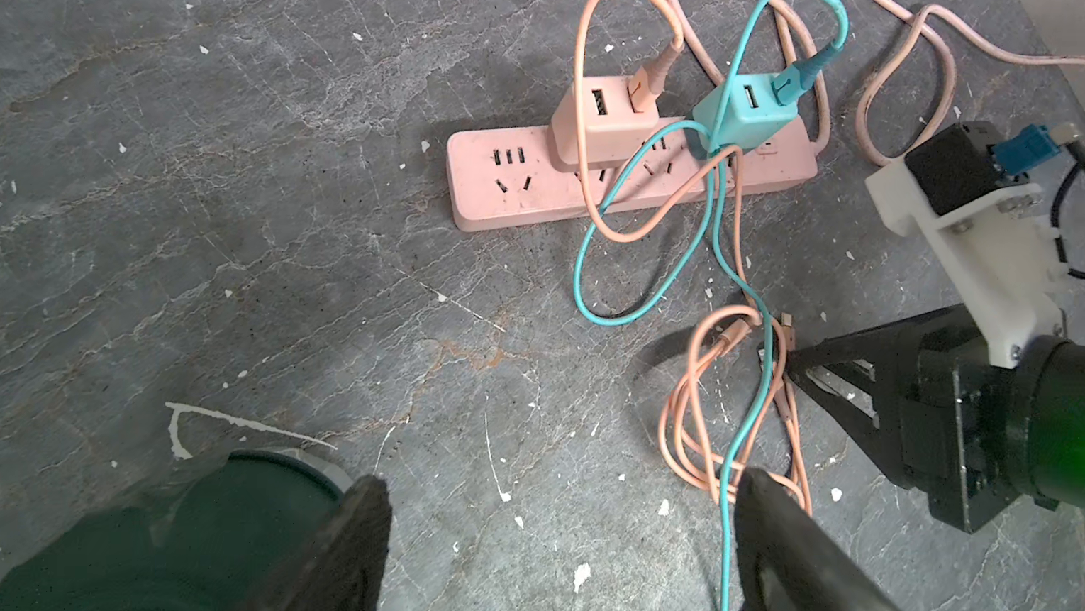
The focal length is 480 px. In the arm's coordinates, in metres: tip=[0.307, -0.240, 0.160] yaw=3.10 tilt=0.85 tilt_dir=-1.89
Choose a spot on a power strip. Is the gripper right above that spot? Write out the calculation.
Power strip: at (508, 190)
Spot straight below the gripper: (471, 451)
Offset right in the picture ≈ 0.008 m
Offset up in the picture ≈ 0.115 m
Picture right, in the arm's axes = (cos(yaw), sin(yaw)) = (cos(3.10), sin(3.10)) = (-0.999, 0.042)
Picture up, in the arm's axes = (-sin(yaw), cos(yaw)) = (-0.042, -0.999)
Move = offset right × picture right + offset up × picture up = 0.008 × (-0.999, 0.042) + 0.115 × (-0.042, -0.999) = (-0.013, -0.115) m
Goal = tip + move = (0.307, -0.240) + (-0.013, -0.115) = (0.294, -0.355) m
Length of the move = √((-0.013)² + (-0.115)²) = 0.116 m
Lined up (within 0.02 m)? 0.116 ≥ 0.02, so no
